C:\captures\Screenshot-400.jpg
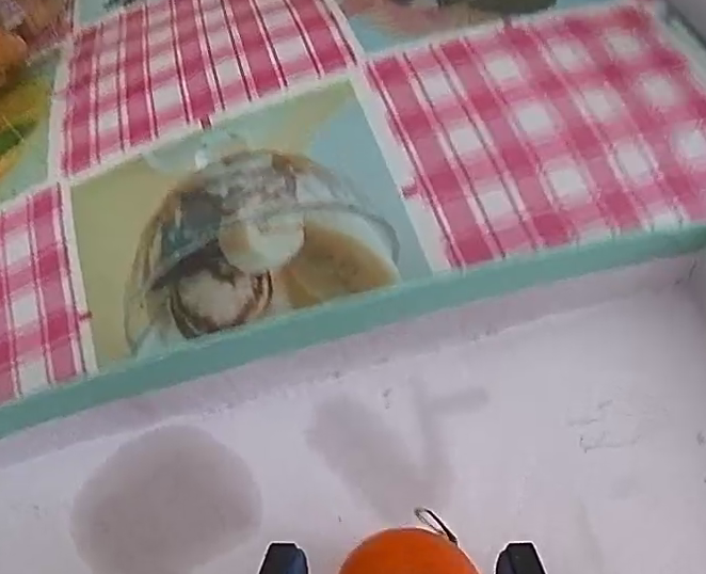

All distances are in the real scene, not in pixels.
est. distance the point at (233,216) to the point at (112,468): 9.2cm
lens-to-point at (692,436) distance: 16.4cm
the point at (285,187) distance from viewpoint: 22.3cm
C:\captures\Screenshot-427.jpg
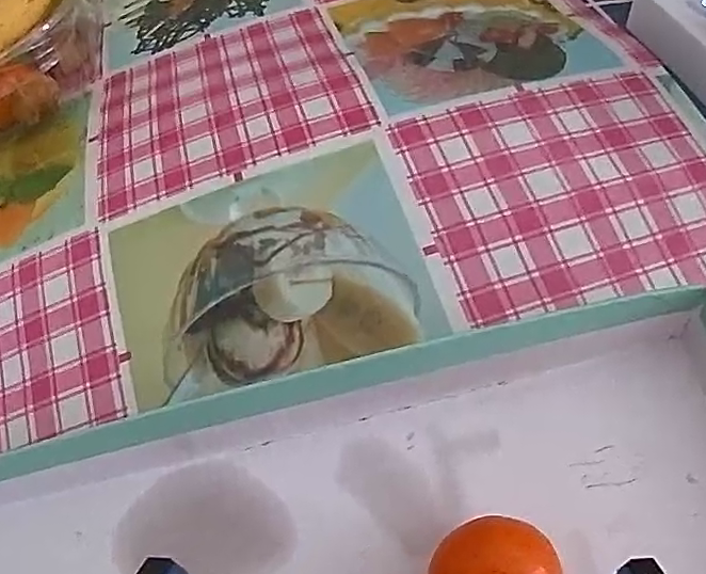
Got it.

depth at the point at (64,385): 23.0cm
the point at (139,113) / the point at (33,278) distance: 9.7cm
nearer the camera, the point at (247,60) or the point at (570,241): the point at (570,241)
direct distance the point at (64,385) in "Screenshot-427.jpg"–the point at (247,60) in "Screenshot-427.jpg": 18.2cm
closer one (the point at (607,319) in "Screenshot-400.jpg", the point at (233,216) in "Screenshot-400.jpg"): the point at (607,319) in "Screenshot-400.jpg"
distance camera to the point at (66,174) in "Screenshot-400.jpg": 24.4cm
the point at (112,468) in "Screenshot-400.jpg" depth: 18.4cm
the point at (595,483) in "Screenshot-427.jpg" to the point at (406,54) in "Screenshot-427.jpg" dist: 20.9cm
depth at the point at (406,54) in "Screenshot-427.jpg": 29.5cm
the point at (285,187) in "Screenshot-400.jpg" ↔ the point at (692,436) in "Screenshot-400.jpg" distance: 15.2cm
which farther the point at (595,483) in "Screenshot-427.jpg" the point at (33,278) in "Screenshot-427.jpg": the point at (33,278) in "Screenshot-427.jpg"
